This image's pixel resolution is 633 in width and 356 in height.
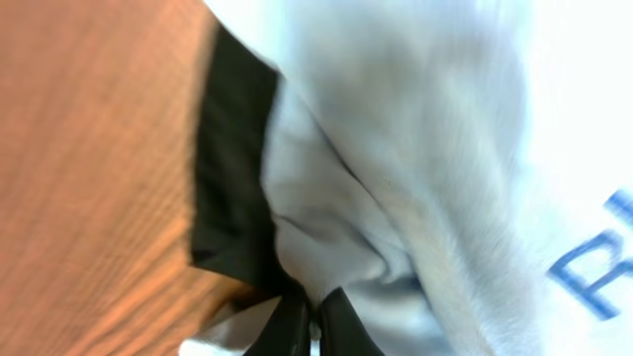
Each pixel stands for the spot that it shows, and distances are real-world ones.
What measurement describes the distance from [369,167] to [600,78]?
8.0 cm

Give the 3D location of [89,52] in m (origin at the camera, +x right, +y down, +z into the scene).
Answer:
(-0.084, -0.046, 0.119)

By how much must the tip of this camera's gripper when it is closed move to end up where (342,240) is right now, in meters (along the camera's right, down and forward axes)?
(0.012, -0.010, 0.032)

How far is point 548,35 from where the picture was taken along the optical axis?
101 mm

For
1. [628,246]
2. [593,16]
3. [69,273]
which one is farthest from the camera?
[69,273]

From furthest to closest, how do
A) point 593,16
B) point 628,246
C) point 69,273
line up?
point 69,273 > point 628,246 > point 593,16

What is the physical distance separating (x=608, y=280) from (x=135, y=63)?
0.655 feet

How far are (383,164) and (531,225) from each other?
6.2 cm

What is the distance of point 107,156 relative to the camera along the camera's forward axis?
0.132 m

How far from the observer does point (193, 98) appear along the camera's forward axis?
4.77 inches

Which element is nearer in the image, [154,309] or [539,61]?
[539,61]

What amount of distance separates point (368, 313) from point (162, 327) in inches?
4.00

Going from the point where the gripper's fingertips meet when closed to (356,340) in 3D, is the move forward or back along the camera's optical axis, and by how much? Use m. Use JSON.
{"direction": "back", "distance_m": 0.037}

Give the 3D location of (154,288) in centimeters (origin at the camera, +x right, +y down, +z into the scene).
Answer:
(-7.5, 5.3, 15.0)

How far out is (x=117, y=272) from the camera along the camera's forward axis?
0.149 metres

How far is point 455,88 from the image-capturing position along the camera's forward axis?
0.109m

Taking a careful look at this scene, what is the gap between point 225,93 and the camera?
0.120m

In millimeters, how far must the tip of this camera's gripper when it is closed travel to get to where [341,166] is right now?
50

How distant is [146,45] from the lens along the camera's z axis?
0.117 m

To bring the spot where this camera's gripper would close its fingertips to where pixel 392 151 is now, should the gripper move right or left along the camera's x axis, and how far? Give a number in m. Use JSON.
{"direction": "right", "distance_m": 0.029}

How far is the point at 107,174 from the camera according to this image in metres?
0.134

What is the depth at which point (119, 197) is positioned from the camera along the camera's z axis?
13.7 centimetres

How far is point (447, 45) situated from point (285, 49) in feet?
0.180

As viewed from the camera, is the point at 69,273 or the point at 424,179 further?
the point at 69,273

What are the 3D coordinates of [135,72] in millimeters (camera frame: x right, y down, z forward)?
(-67, -39, 120)

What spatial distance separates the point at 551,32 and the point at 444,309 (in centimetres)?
10.7

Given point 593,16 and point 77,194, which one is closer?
point 593,16
